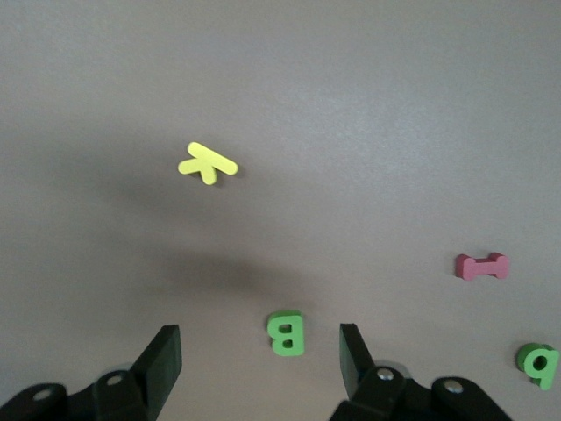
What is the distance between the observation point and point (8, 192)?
0.725 feet

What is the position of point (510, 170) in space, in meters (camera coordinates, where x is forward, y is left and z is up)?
(0.229, -0.155, 0.028)

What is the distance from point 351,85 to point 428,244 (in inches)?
4.71

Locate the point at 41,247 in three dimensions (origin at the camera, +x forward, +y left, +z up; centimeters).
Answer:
(22.8, 16.3, -2.4)

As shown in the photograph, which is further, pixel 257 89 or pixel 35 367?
pixel 35 367

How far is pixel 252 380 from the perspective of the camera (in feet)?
0.817

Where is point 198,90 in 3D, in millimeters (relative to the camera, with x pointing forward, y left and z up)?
(214, 53, 77)

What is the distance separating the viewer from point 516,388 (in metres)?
0.257

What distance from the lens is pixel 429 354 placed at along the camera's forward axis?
25.0cm

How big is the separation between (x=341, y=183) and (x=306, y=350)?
12.3 centimetres

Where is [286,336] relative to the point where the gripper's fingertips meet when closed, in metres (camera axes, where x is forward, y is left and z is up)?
(0.072, -0.013, -0.027)

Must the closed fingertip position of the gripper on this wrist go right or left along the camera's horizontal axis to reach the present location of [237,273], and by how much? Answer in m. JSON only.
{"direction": "left", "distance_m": 0.020}

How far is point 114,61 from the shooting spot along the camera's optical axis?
0.688 feet

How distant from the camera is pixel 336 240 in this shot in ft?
0.765

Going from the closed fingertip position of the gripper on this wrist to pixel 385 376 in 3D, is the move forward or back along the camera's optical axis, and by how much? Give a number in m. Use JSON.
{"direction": "back", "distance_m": 0.057}

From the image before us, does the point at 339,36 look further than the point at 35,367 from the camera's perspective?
No

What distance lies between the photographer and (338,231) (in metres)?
0.232

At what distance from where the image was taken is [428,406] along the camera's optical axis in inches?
3.95

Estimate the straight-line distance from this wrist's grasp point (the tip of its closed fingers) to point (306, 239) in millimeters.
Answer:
84

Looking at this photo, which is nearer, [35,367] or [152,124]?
[152,124]

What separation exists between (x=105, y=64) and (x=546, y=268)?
330 mm

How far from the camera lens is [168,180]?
8.77 inches

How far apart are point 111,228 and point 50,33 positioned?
125 millimetres

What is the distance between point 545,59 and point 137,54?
261 mm

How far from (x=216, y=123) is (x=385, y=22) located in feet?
0.406
